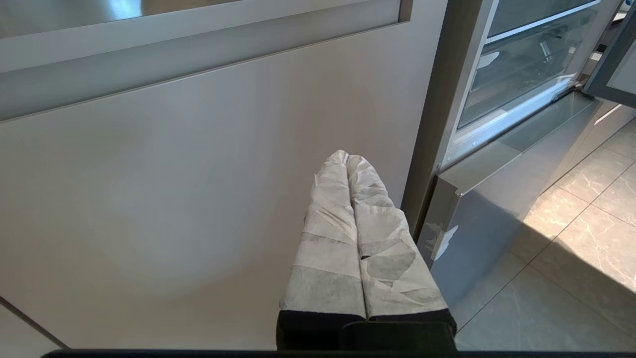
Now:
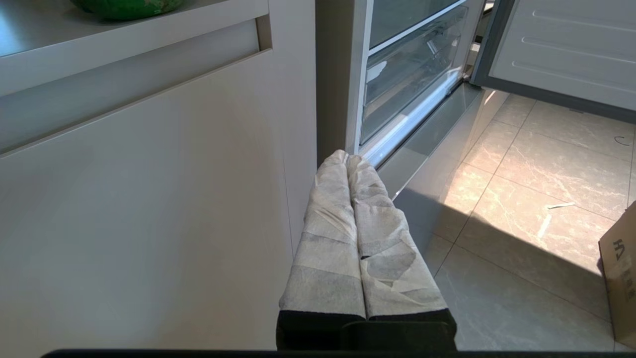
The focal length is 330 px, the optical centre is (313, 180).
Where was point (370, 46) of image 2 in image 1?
[488, 35]
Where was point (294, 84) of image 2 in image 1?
[417, 57]
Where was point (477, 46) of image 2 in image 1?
[598, 56]
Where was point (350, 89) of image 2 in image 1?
[462, 71]
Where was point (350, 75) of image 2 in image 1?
[465, 58]
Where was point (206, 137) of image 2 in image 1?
[347, 85]
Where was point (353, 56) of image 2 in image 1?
[472, 40]
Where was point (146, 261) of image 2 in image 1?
[284, 173]
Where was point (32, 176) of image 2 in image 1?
[248, 84]
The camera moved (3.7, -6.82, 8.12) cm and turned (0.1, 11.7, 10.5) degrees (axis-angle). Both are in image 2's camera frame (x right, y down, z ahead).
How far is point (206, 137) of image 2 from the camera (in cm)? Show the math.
Match in image 1: (347, 85)
Lens distortion: small
Without the rotation = (347, 85) rotated by (-0.1, -11.7, -10.5) degrees = (262, 87)
Parallax in x = 262 - 206 = 56 px
Pixels from centre = 262 - 313 = -51 px
Depth = (focal length * move right - pixels from centre * move ahead) / parallax = (330 * 3.7 - (-51) * 8.12) / 56 = (1221 - (-414.12)) / 56 = 1635.12 / 56 = 29.2 cm
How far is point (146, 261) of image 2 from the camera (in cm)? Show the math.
Match in image 1: (284, 173)
Lens distortion: small
Without the rotation = (284, 173) rotated by (-0.1, -11.7, -10.5) degrees = (213, 185)
Parallax in y = 185 - 261 = -76 px
Pixels from centre = 185 - 180 = 5 px
Depth = (focal length * move down - pixels from centre * move ahead) / parallax = (330 * (-6.82) - 5 * 8.12) / (-76) = (-2250.6 - 40.6) / (-76) = -2291.2 / (-76) = 30.1 cm
